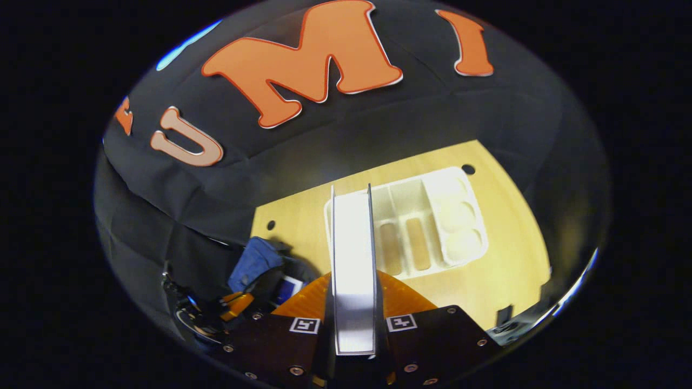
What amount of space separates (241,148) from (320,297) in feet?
1.621

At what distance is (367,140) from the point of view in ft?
1.564

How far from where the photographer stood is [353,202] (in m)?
0.141

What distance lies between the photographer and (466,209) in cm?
30.9

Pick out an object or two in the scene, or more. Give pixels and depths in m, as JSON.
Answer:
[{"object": "schoolbag", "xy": [254, 259], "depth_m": 0.520}, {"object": "white bookshelf", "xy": [427, 227], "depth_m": 0.467}, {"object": "white-covered book", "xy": [352, 254], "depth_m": 0.123}, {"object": "blue book", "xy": [292, 286], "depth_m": 0.487}]

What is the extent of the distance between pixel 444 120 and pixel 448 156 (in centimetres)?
18.7

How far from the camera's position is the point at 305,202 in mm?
708

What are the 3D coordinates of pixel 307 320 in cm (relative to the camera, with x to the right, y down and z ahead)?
(-2.0, 6.9, 6.5)

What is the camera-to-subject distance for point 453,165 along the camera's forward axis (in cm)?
52.5

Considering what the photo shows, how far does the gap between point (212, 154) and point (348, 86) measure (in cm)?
45.7

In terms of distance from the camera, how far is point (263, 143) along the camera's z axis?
1.369 feet

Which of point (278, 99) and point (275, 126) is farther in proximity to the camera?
point (275, 126)

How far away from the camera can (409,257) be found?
0.447m

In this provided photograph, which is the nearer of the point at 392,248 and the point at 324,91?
the point at 324,91

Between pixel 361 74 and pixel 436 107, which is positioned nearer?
pixel 361 74

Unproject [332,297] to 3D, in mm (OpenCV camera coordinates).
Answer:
(-9, 76, 99)

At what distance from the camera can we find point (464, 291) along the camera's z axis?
0.323m

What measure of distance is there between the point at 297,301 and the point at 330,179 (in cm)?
60.3
